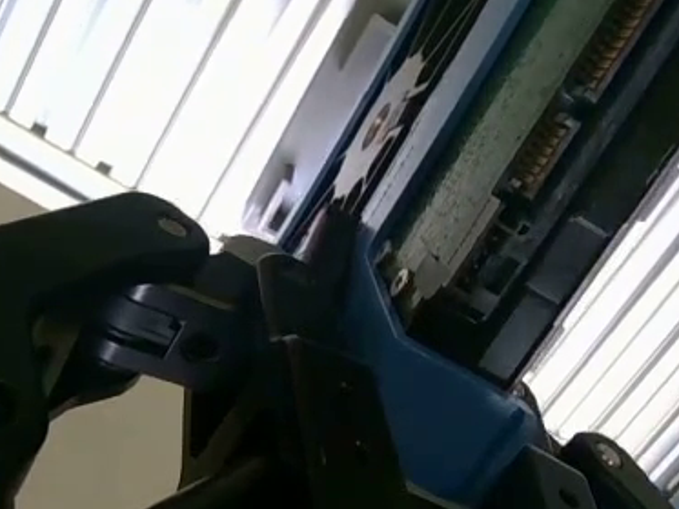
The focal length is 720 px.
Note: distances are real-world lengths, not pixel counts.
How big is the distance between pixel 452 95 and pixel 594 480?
7.7 cm

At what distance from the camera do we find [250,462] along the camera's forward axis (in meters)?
0.09

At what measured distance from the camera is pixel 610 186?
11.7 centimetres

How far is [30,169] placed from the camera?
428 mm

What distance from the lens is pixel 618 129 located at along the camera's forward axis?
116 mm

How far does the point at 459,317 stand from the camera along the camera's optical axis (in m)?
0.12

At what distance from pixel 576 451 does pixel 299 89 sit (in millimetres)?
324

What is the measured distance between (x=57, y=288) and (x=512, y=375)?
0.07 metres

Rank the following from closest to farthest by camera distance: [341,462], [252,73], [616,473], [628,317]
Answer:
[341,462] < [616,473] < [252,73] < [628,317]

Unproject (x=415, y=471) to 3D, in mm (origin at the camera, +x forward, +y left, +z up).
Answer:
(113, -12, -35)

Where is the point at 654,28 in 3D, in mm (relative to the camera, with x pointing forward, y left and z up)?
(114, -50, 35)

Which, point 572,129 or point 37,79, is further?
point 37,79

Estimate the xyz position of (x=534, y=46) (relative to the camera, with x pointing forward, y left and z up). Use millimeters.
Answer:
(130, -35, 37)

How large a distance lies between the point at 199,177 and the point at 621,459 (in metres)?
0.34

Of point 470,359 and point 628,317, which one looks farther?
point 628,317

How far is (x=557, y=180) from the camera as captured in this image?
119 mm

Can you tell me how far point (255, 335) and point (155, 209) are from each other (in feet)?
0.09

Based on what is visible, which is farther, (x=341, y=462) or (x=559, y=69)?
(x=559, y=69)

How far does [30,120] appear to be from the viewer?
0.42 metres

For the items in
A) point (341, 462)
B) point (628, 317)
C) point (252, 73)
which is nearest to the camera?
point (341, 462)

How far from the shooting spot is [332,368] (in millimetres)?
97

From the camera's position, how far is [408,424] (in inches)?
4.46

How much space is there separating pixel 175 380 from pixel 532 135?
6.9 centimetres
